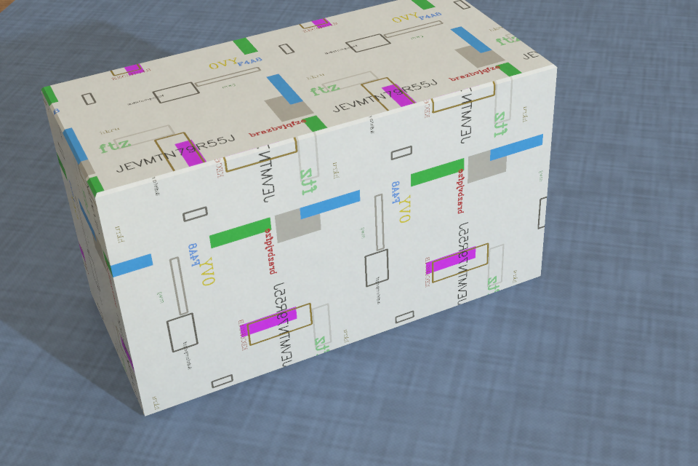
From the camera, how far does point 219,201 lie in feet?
0.908

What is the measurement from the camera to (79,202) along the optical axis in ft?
0.980

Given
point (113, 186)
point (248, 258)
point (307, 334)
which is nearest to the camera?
point (113, 186)

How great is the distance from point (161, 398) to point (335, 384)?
51mm

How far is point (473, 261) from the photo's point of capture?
0.330 m

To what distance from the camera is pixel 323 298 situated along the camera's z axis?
31.1 centimetres

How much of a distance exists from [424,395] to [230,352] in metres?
0.057

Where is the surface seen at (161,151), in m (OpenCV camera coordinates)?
(-0.048, -0.021, 0.274)

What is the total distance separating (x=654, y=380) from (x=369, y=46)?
128mm

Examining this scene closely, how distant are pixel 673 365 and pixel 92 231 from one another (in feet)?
0.561

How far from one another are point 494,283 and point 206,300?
0.098m

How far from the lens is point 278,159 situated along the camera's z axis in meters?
0.278

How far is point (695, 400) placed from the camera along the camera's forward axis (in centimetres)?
30.2

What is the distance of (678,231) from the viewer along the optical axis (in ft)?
1.197

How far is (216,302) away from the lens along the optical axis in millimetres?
294

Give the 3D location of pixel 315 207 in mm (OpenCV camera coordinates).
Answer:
(-9, -7, 291)

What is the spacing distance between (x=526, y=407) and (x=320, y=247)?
0.243 feet

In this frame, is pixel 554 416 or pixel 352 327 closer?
pixel 554 416

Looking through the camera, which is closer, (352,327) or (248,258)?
(248,258)

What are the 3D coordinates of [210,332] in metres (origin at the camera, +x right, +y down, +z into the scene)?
(-0.039, 0.028, 0.299)

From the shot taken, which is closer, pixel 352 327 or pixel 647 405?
pixel 647 405

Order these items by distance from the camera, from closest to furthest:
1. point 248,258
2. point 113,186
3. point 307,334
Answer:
point 113,186
point 248,258
point 307,334

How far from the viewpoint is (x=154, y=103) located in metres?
0.295
